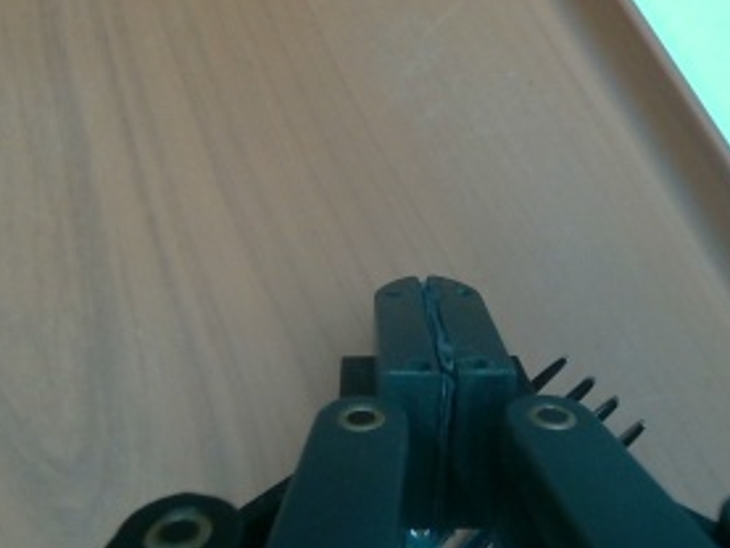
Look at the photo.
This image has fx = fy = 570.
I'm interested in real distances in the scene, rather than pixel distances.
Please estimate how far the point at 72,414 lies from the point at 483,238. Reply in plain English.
The point at 483,238 lies at a distance from the point at 72,414 of about 3.6in.
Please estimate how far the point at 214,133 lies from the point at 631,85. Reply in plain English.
The point at 631,85 lies at a distance from the point at 214,133 of about 3.8in.
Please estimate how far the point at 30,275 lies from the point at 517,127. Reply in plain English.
The point at 517,127 lies at a distance from the point at 30,275 of about 4.4in.
